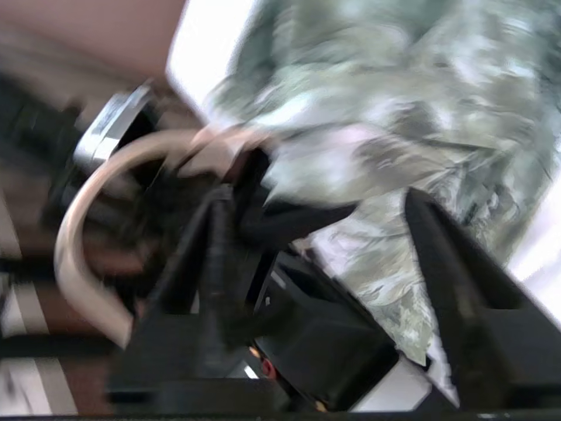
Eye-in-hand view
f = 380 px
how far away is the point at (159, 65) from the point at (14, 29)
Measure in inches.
approximately 20.0 inches
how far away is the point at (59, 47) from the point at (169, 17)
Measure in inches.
approximately 16.6 inches
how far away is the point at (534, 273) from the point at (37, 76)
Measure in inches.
approximately 58.6 inches
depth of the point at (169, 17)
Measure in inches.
approximately 59.8 inches
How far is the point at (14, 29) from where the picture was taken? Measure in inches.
approximately 50.1 inches
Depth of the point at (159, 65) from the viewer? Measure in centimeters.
approximately 161.4 centimeters
